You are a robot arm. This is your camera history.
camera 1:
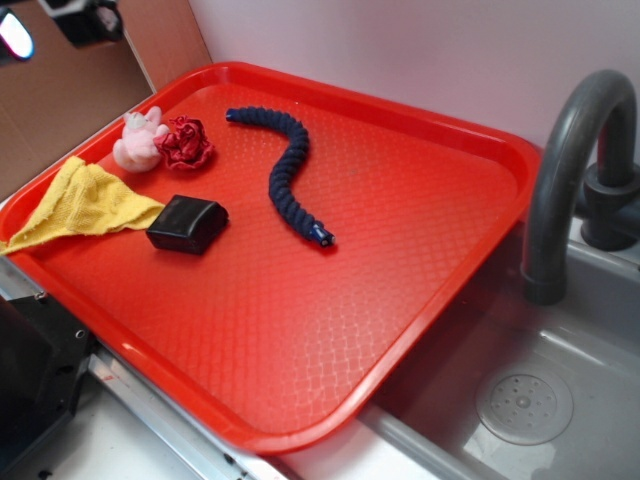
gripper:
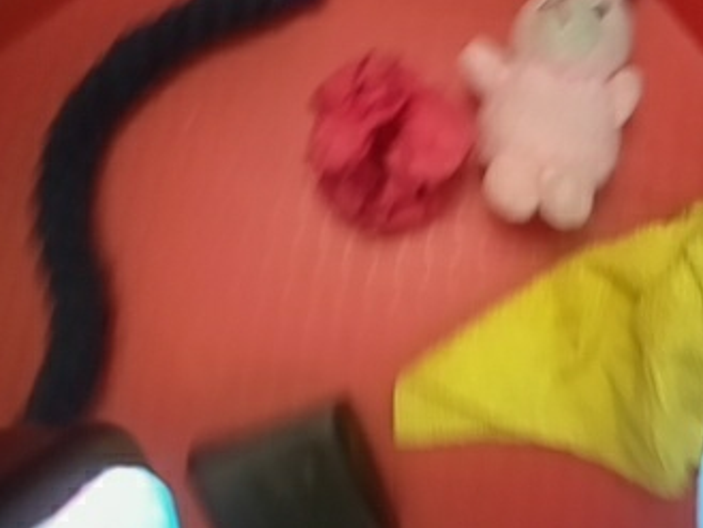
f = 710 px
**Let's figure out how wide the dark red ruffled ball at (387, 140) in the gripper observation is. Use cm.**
4.3 cm wide.

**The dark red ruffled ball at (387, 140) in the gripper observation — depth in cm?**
It's about 18.8 cm away.

